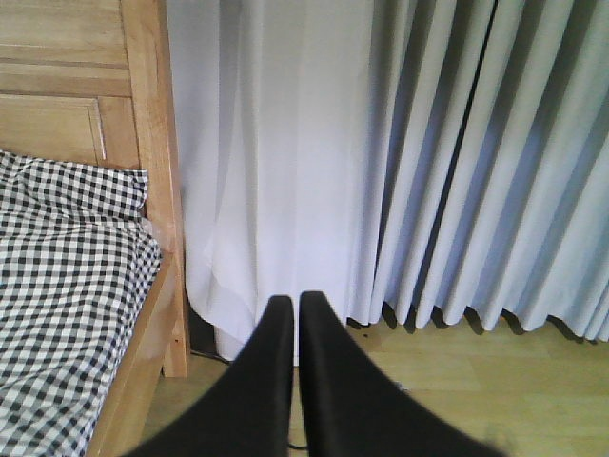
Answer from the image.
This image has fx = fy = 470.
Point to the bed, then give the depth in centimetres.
x=153, y=143, 91.8 cm
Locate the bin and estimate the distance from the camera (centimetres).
No bin visible.
